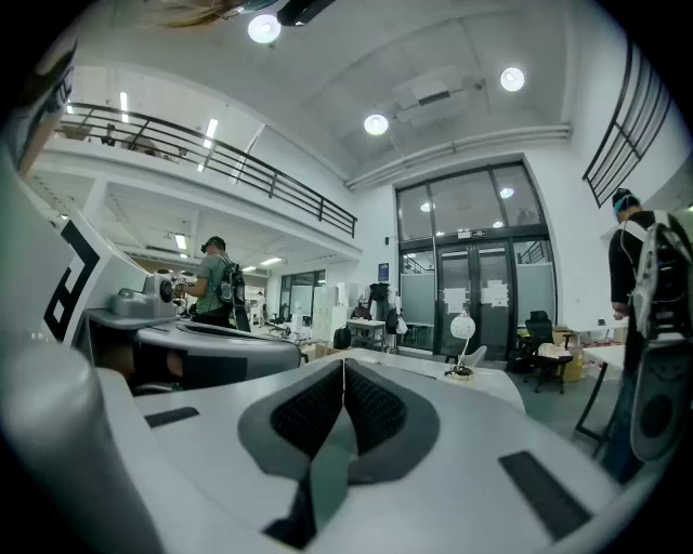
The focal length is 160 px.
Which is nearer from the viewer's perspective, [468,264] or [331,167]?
[468,264]

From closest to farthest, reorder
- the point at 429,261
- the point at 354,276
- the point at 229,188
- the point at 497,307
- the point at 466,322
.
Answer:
the point at 466,322 → the point at 229,188 → the point at 497,307 → the point at 429,261 → the point at 354,276

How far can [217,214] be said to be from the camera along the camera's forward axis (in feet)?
6.733

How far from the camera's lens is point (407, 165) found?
3.550m

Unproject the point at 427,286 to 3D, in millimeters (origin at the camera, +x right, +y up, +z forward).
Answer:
(1901, -112, 3573)

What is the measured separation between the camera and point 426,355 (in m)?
3.237

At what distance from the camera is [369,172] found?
13.157ft

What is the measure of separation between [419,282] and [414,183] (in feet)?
9.226

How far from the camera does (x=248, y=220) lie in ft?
7.550

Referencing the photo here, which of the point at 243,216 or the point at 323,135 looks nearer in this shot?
the point at 243,216

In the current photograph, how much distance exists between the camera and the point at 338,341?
2.815 m

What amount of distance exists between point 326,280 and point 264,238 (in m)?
2.265

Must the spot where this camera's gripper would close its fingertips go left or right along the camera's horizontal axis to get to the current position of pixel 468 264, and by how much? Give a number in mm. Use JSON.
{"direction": "right", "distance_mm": 2658}

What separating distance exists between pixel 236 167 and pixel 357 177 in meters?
3.214

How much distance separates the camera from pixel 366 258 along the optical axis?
170.76 inches

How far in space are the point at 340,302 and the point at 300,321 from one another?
2052mm

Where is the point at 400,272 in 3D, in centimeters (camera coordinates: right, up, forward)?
(138.8, 23.6, 403.1)

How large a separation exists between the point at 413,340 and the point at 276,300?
489.5 cm

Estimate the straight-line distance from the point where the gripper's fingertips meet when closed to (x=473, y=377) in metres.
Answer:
1.084

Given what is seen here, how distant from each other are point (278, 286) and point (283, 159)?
4.407 metres

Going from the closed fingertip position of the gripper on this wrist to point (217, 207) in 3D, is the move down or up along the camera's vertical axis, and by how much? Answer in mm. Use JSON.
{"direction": "up", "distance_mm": 1131}

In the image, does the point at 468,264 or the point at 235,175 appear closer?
the point at 235,175

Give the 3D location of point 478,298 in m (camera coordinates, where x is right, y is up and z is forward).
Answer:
(2.753, -0.347, 2.844)

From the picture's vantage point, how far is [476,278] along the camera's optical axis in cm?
289.7

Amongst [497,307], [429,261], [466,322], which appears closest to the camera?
[466,322]

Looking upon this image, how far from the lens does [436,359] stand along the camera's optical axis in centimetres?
294.5

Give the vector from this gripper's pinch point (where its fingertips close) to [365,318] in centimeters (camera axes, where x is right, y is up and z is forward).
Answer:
(45.2, -78.1, 347.4)
